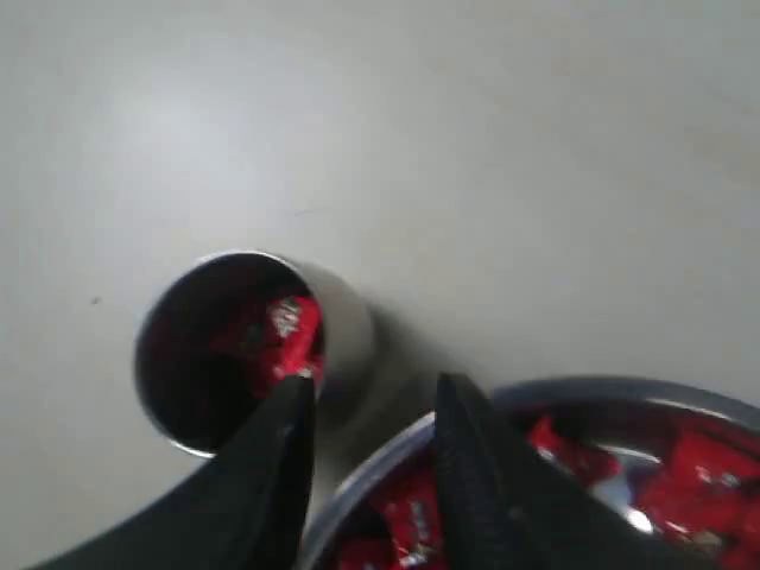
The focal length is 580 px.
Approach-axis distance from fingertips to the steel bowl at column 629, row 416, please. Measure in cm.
~6.7cm
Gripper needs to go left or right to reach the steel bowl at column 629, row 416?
right
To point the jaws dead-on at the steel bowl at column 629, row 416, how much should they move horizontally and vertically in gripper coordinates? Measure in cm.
right: 8.7cm, down: 4.8cm
